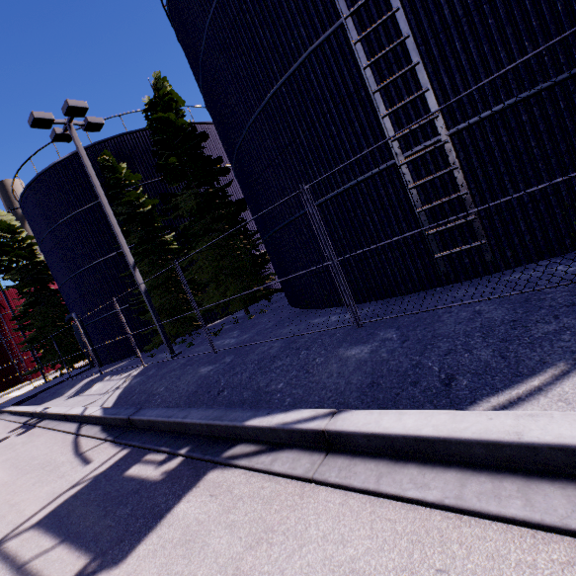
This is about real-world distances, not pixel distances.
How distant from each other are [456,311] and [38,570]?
632 centimetres

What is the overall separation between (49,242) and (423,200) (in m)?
22.5

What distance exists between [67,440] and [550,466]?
9419mm

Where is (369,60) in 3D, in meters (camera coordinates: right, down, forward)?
(1.68, -4.73, 6.44)

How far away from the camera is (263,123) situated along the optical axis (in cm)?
887

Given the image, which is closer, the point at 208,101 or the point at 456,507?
the point at 456,507

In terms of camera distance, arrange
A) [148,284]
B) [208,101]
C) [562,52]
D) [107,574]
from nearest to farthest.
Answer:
[107,574] < [562,52] < [208,101] < [148,284]

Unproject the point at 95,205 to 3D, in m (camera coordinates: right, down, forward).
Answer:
(-11.23, -4.80, 18.38)

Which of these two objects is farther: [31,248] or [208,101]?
[31,248]

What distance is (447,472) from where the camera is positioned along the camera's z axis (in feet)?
7.93

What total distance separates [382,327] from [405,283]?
6.48ft

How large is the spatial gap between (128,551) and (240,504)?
117cm

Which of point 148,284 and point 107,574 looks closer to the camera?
point 107,574

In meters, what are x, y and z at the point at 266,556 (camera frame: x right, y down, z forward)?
(-0.16, 2.04, 2.45)

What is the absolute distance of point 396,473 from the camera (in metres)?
2.61

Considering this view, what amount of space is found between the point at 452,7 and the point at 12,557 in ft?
34.5

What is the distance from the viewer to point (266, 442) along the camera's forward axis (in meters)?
3.88

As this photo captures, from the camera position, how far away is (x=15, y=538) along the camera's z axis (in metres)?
4.24

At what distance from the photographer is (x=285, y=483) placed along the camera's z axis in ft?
10.3

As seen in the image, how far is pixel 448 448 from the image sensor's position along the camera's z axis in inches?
98.3

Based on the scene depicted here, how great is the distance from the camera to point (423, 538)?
2099 millimetres

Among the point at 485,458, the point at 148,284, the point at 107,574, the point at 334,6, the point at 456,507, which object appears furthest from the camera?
the point at 148,284

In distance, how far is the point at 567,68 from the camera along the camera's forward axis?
5.25 m
